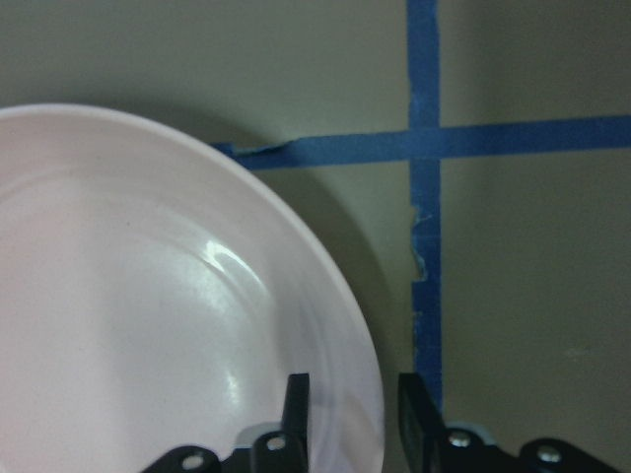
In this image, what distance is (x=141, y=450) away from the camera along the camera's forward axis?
0.589 feet

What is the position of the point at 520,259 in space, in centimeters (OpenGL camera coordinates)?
(6.7, -0.7, -15.2)

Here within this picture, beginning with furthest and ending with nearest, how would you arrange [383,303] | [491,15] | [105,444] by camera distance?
[105,444]
[383,303]
[491,15]

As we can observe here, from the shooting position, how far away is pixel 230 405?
17.2cm

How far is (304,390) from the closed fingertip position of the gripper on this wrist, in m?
0.025

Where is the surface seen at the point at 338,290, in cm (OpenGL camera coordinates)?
(0.7, -1.7, -14.8)

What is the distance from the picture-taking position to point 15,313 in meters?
0.172

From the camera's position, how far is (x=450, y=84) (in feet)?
0.472

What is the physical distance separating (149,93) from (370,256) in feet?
0.306

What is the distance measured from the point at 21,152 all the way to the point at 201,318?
8.1cm

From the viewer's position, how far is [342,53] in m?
0.145

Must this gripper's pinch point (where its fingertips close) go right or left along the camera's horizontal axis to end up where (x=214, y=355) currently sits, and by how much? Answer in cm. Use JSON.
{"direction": "left", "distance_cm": 5.1}

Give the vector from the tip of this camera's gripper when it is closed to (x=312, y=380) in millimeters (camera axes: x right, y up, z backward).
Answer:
(-15, 6, -3)

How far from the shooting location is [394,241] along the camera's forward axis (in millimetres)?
155

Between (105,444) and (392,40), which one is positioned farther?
(105,444)

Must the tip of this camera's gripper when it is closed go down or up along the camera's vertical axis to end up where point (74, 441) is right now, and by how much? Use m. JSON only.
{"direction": "down", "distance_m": 0.024}

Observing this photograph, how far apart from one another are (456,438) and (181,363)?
0.103 metres

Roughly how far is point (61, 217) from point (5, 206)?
0.065 ft

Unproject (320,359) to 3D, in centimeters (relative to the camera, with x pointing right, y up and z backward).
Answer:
(0.1, -4.2, -15.9)

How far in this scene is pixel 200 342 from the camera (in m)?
0.168

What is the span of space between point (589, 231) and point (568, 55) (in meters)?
0.055

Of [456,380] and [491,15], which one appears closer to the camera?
[491,15]

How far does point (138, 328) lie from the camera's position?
16.9cm

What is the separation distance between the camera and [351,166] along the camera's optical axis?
0.499ft

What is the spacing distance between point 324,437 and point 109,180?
0.118 m

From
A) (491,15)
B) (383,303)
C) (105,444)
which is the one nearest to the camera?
(491,15)

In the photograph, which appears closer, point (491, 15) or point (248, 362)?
point (491, 15)
